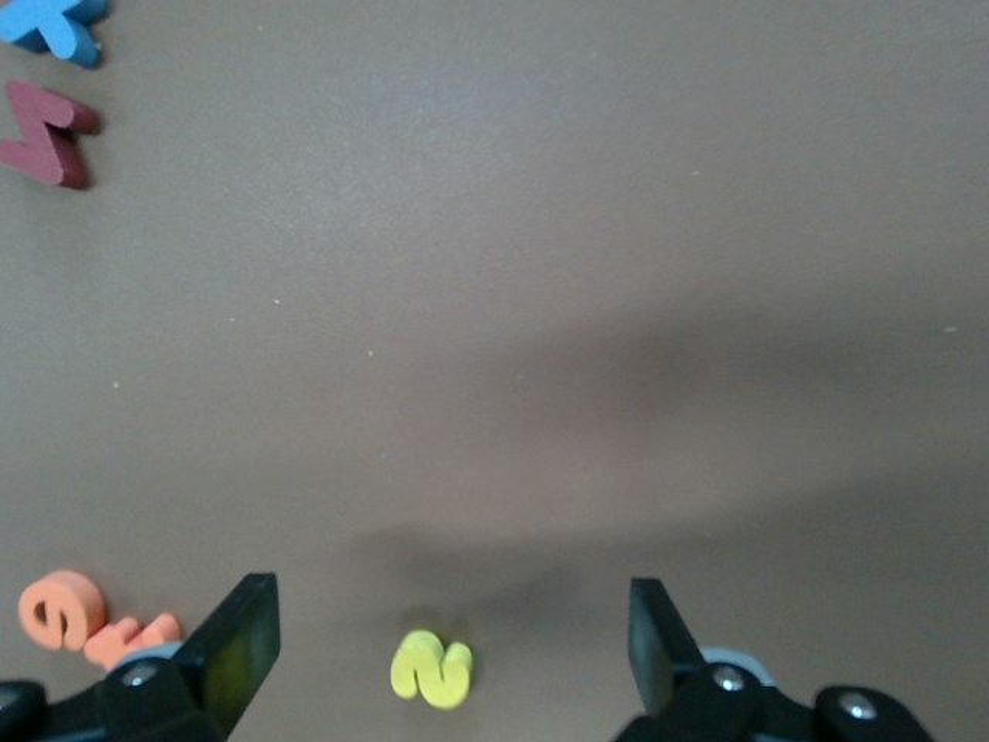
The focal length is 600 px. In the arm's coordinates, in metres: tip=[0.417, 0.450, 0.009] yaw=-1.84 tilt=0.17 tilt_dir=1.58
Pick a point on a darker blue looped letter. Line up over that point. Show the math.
Darker blue looped letter: pixel (53, 31)
Where the gripper would land: (472, 559)
Gap right in the image ≈ -0.110 m
Gap up in the image ≈ 0.151 m
Image right, in the arm's axes = (cos(yaw), sin(yaw)) = (cos(-1.84), sin(-1.84)) = (-0.266, -0.964)
Image up, in the arm's axes = (-sin(yaw), cos(yaw)) = (0.964, -0.266)
Move = gap right * image right + gap up * image up = -0.110 * (-0.266, -0.964) + 0.151 * (0.964, -0.266) = (0.175, 0.066) m
Target = tip + move = (0.417, 0.450) + (0.175, 0.066) = (0.592, 0.516) m
Distance to move = sqrt(0.175^2 + 0.066^2) = 0.187 m
Lined up already (within 0.02 m)? 0.187 >= 0.02, so no
